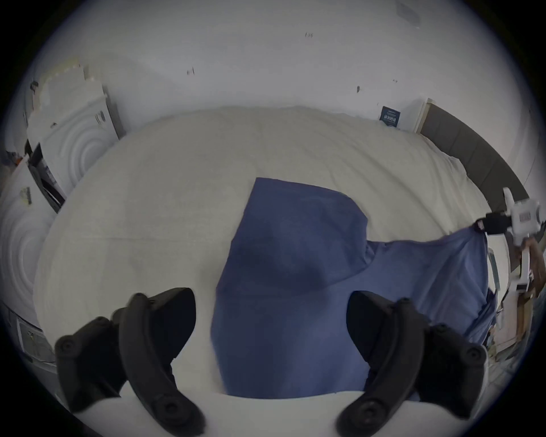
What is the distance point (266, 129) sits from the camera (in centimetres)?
47.0

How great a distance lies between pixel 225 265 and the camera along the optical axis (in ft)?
0.647

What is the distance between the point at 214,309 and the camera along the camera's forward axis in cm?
16.2

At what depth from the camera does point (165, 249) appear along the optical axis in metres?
0.204

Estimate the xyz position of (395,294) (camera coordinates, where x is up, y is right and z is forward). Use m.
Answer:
(-0.108, 0.175, 0.170)

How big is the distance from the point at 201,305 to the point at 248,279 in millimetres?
68

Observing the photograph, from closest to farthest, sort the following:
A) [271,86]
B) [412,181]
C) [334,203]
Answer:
[334,203]
[412,181]
[271,86]

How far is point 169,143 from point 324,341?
625mm

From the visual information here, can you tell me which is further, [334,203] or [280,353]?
[334,203]

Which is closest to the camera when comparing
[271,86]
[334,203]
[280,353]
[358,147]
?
[280,353]

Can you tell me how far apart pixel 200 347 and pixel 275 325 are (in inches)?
3.59

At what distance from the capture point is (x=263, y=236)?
0.223 m

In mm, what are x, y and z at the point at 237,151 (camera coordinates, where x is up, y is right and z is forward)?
(165, -90, 368)

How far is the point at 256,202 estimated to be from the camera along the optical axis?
25.5 cm

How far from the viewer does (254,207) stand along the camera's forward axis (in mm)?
249

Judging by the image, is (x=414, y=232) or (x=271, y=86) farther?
(x=271, y=86)

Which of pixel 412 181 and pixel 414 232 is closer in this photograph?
pixel 414 232

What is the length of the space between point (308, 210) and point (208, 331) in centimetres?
21.7

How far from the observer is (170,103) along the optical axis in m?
0.687

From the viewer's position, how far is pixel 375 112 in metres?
0.778

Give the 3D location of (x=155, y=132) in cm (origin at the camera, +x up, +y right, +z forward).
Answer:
(37.6, -51.2, 51.3)

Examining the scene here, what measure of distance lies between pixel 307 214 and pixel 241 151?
243 mm

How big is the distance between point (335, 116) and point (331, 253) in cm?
73.4
